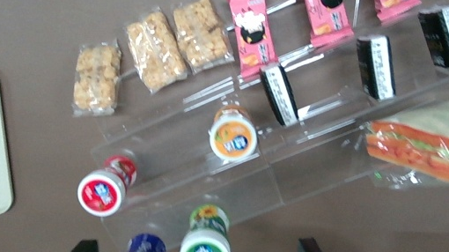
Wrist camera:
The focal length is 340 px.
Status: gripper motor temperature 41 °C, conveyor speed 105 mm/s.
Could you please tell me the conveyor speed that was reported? 105 mm/s
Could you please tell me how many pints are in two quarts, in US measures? There are four pints in two quarts.
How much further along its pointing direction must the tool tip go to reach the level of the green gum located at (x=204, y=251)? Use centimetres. Roughly 19.3 cm.
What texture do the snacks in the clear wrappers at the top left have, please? Bumpy and uneven
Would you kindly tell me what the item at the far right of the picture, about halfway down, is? It is a sandwich in clear plastic packaging.
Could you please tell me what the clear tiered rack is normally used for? It is normally used for holding and displaying small items in rows.
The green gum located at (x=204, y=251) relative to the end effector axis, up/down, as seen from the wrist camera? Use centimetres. 10.6 cm down.
